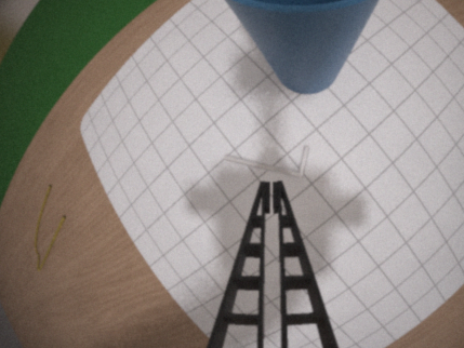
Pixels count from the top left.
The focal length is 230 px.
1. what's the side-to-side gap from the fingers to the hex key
Right: 0.003 m.
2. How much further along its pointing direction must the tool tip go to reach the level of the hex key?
0.043 m.
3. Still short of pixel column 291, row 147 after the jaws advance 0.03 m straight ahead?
Yes.
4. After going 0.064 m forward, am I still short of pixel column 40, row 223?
No.
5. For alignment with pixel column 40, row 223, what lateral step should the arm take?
Left: 0.358 m.
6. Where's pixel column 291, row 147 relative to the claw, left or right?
Right.
